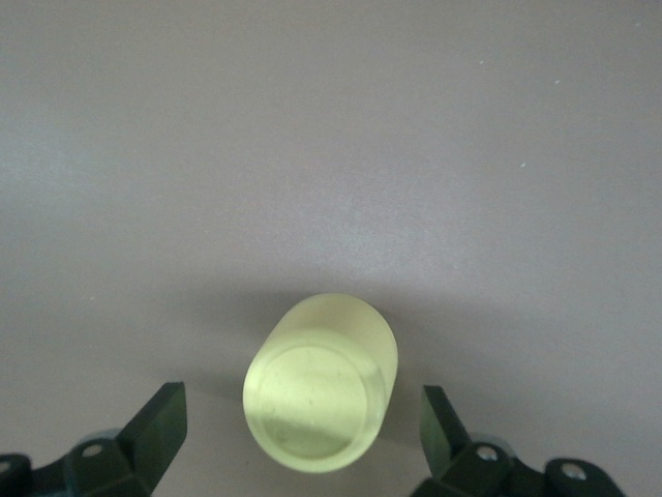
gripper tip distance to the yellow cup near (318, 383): 1.7 centimetres
